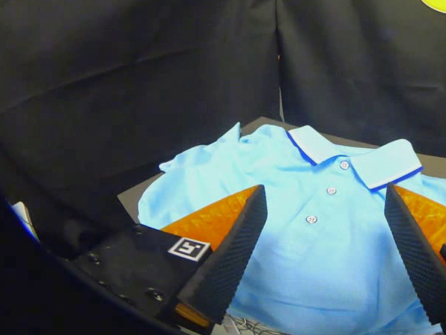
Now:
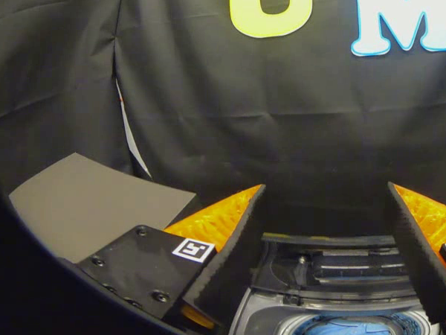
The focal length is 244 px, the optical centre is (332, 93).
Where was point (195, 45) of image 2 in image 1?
[378, 11]
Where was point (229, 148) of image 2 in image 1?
[397, 117]
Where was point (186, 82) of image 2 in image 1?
[364, 46]
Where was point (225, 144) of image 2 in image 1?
[394, 113]
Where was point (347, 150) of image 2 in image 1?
out of view
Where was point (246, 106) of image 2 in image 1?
[427, 78]
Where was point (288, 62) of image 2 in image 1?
out of view
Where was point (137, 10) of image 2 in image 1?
out of view
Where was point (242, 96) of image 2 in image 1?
[425, 68]
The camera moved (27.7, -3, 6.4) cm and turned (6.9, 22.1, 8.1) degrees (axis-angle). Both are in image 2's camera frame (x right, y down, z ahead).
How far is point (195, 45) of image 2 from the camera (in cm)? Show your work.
Match in image 1: (378, 11)
Lens distortion: too large to triangulate
Estimated depth ≈ 71.2 cm
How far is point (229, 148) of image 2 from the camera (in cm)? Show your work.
Match in image 1: (397, 117)
Lens distortion: too large to triangulate
Estimated depth ≈ 76.9 cm
